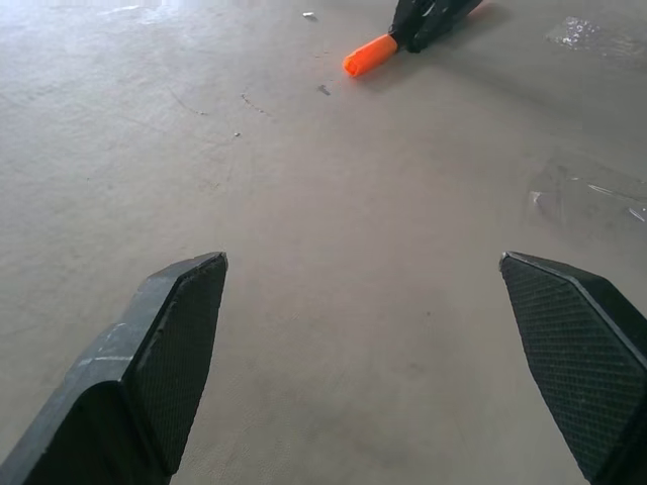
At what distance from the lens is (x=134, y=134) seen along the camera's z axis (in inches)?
6.54

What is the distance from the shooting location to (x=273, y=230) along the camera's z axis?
0.474 ft

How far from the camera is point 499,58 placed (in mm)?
226

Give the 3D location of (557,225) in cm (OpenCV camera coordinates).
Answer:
(9.4, -0.7, 15.8)

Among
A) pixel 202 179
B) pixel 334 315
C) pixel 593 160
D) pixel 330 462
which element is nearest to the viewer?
pixel 330 462

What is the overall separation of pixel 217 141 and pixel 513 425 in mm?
148

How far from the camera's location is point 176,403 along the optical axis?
0.069 m

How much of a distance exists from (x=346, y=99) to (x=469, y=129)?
2.39 inches

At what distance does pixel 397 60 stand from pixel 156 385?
210 mm

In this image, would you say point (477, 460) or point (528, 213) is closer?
point (477, 460)

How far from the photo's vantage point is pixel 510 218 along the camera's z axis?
158mm

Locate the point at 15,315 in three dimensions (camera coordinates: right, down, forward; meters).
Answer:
(-0.090, 0.021, 0.115)

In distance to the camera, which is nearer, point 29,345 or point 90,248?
point 29,345

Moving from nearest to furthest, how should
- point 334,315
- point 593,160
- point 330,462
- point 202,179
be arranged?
point 330,462, point 334,315, point 202,179, point 593,160

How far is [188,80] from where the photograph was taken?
0.192m

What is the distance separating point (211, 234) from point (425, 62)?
0.514 ft

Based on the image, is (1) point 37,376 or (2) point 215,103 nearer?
(1) point 37,376

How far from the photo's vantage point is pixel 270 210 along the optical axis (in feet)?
0.491

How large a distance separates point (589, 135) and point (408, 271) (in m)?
0.129

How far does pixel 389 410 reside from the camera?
0.363ft

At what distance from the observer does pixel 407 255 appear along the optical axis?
14.4cm

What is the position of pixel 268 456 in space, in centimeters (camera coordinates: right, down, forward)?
(-1.4, 5.4, 10.1)

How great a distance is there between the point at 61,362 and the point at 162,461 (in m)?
0.063
